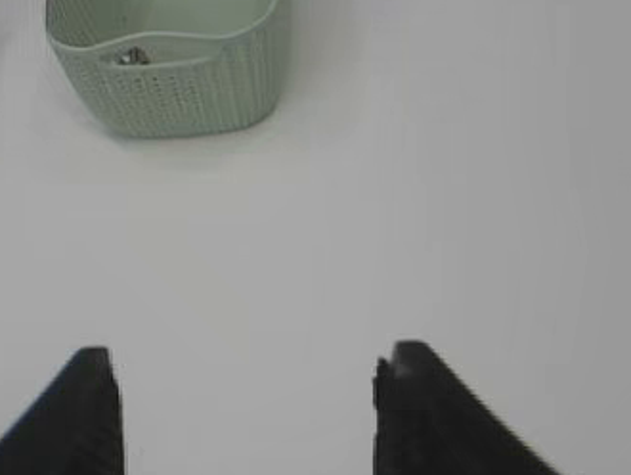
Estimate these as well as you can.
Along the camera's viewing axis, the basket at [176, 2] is 70.3 centimeters out.
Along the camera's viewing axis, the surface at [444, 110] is 60.8 centimeters out.
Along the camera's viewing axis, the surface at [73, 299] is 54.5 centimeters out.
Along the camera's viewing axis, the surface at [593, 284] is 51.9 centimeters out.
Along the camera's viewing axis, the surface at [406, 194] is 56.9 centimeters out.
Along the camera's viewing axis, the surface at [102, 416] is 10.3 centimeters out.
